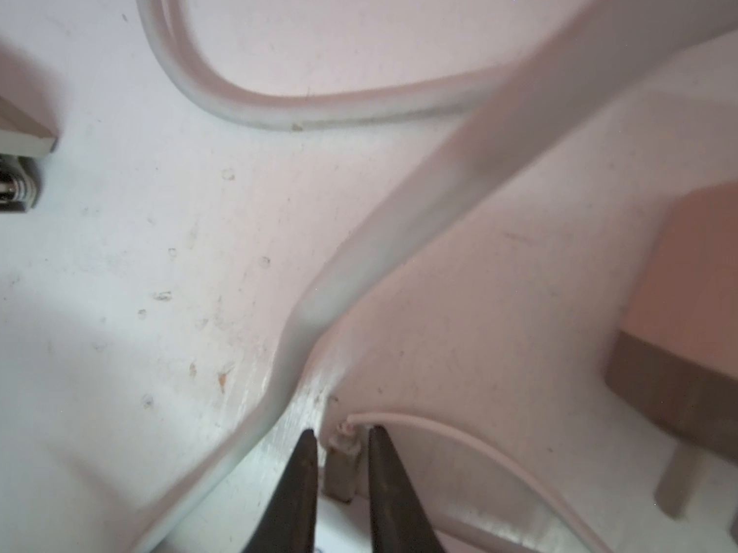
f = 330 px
In gripper terms, how much left/right and up/down until the tool tip points at the small charging plug? Measure in mm. Roughly is fine.

2 left, then 8 down

What offset, measured in the gripper's frame, separates the fingertips from the thin white lead? Measure in mm. Roughly is fine.

30 right, then 8 up, then 1 back

How far into the scene is the small charging plug, counting from the camera? Measure in mm. Roughly is fine. Just the number.

98

